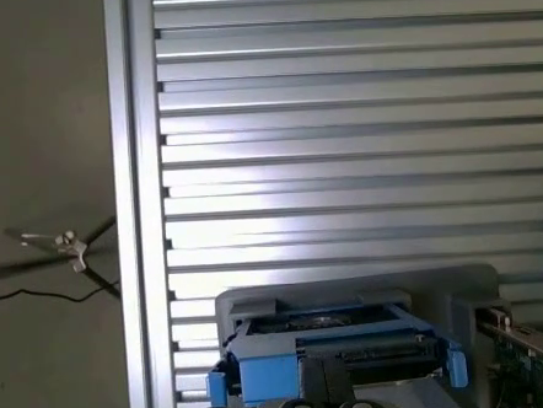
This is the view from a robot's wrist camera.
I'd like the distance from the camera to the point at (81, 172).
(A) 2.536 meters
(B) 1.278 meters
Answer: (B) 1.278 meters
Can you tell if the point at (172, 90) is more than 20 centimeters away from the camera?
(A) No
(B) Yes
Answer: (B) Yes
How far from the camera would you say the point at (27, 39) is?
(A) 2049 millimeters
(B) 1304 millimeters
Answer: (B) 1304 millimeters
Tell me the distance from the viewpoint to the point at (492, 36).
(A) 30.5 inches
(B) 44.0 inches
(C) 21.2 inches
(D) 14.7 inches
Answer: (D) 14.7 inches
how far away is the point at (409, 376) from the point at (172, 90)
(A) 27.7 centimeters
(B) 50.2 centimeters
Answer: (A) 27.7 centimeters
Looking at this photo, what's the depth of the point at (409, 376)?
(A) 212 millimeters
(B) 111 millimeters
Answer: (A) 212 millimeters
